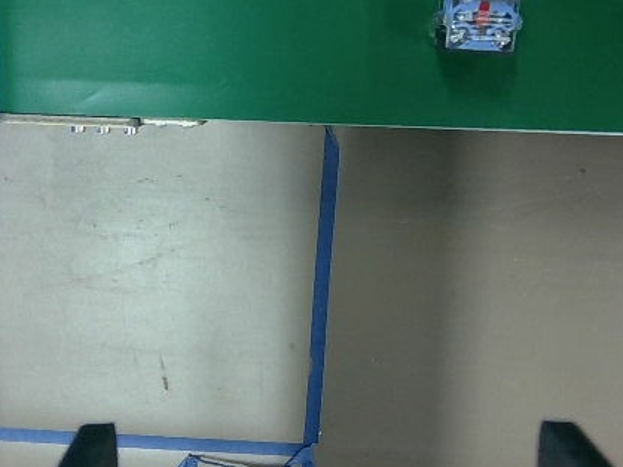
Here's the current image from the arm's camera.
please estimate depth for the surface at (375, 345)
The camera is 0.473 meters from the surface at (375, 345).

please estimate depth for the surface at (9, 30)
The camera is 0.345 meters from the surface at (9, 30).

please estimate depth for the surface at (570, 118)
The camera is 0.367 meters from the surface at (570, 118).

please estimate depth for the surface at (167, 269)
The camera is 0.455 meters from the surface at (167, 269).

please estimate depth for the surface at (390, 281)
The camera is 0.462 meters from the surface at (390, 281).

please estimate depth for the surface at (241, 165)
The camera is 0.439 meters from the surface at (241, 165).

